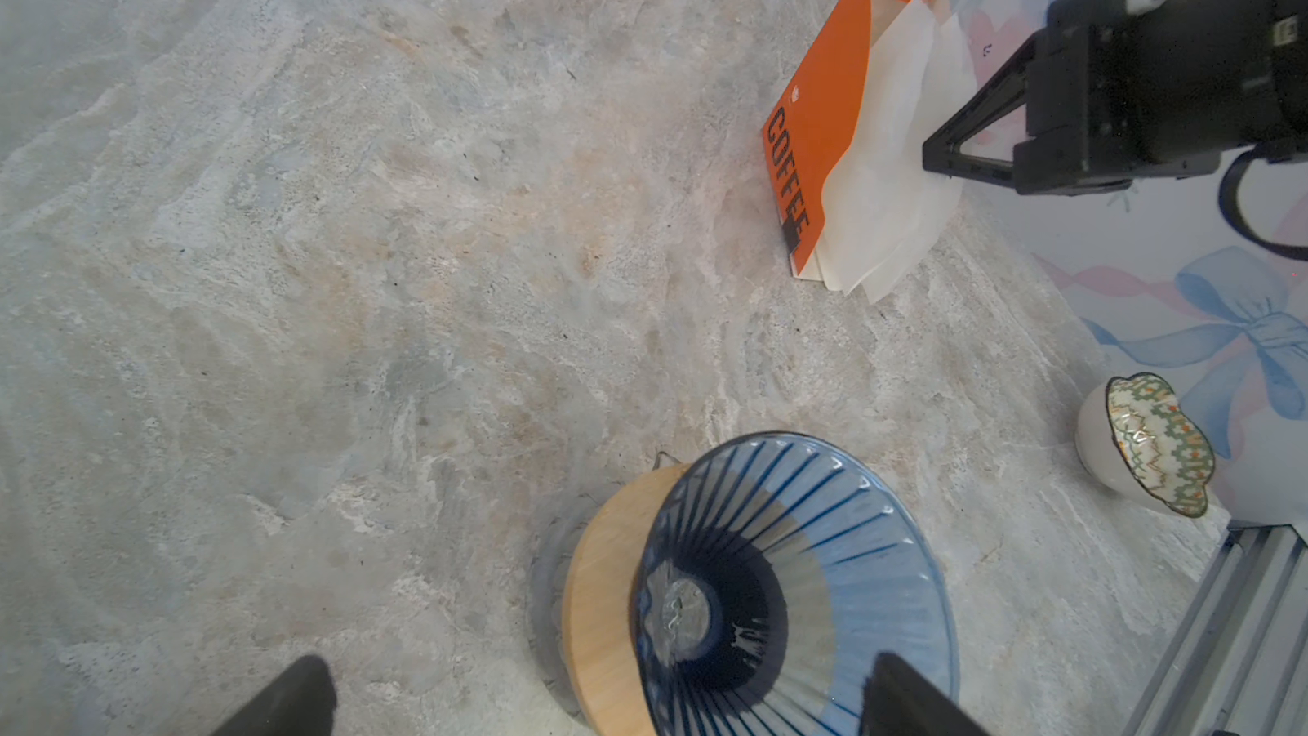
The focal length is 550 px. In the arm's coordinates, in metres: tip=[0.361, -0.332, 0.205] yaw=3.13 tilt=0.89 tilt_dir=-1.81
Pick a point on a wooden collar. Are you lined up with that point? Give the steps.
Wooden collar: pixel (597, 631)
Going straight down, the gripper lands at: (490, 639)
Error right in the image ≈ 0.024 m
Error up in the image ≈ 0.005 m
Image right, in the arm's axes = (cos(yaw), sin(yaw)) = (cos(3.13), sin(3.13)) = (-1.000, 0.012)
Image up, in the arm's axes = (-sin(yaw), cos(yaw)) = (-0.012, -1.000)
Move = error right × image right + error up × image up = 0.024 × (-1.000, 0.012) + 0.005 × (-0.012, -1.000) = (-0.024, -0.005) m
Target = tip + move = (0.361, -0.332) + (-0.024, -0.005) = (0.337, -0.337) m
Length of the move = √((-0.024)² + (-0.005)²) = 0.025 m
Lined up (within 0.02 m)? 0.025 ≥ 0.02, so no
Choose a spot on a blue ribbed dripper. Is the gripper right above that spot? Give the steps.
Blue ribbed dripper: pixel (786, 631)
Going straight down, the gripper lands at: (490, 639)
Error right in the image ≈ 0.091 m
Error up in the image ≈ 0.005 m
Image right, in the arm's axes = (cos(yaw), sin(yaw)) = (cos(3.13), sin(3.13)) = (-1.000, 0.012)
Image up, in the arm's axes = (-sin(yaw), cos(yaw)) = (-0.012, -1.000)
Move = error right × image right + error up × image up = 0.091 × (-1.000, 0.012) + 0.005 × (-0.012, -1.000) = (-0.091, -0.004) m
Target = tip + move = (0.361, -0.332) + (-0.091, -0.004) = (0.270, -0.336) m
Length of the move = √((-0.091)² + (-0.004)²) = 0.091 m
Lined up (within 0.02 m)? 0.091 ≥ 0.02, so no
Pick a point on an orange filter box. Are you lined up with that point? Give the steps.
Orange filter box: pixel (817, 120)
Going straight down, the gripper lands at: (490, 639)
Error right in the image ≈ 0.190 m
Error up in the image ≈ 0.292 m
Image right, in the arm's axes = (cos(yaw), sin(yaw)) = (cos(3.13), sin(3.13)) = (-1.000, 0.012)
Image up, in the arm's axes = (-sin(yaw), cos(yaw)) = (-0.012, -1.000)
Move = error right × image right + error up × image up = 0.190 × (-1.000, 0.012) + 0.292 × (-0.012, -1.000) = (-0.194, -0.290) m
Target = tip + move = (0.361, -0.332) + (-0.194, -0.290) = (0.167, -0.622) m
Length of the move = √((-0.194)² + (-0.290)²) = 0.349 m
Lined up (within 0.02 m)? 0.349 ≥ 0.02, so no
